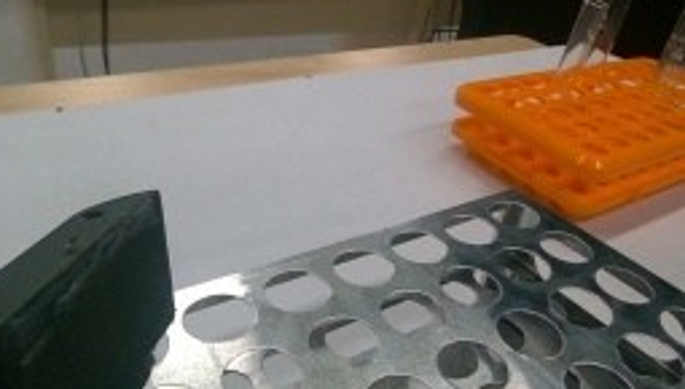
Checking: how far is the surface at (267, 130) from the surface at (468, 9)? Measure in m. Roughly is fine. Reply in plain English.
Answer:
The straight-line distance between the surface at (267, 130) and the surface at (468, 9) is 1.36 m.
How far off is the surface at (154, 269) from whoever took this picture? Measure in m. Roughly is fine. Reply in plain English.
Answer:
In camera coordinates, the surface at (154, 269) has a depth of 0.09 m.
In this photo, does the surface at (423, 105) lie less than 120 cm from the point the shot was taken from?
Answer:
Yes.
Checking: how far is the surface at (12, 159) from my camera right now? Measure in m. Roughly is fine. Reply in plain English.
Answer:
From the lens, the surface at (12, 159) is about 0.36 m away.
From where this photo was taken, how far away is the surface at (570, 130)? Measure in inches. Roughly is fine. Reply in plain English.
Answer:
The surface at (570, 130) has a depth from the camera of 14 in.
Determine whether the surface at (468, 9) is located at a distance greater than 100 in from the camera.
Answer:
No.
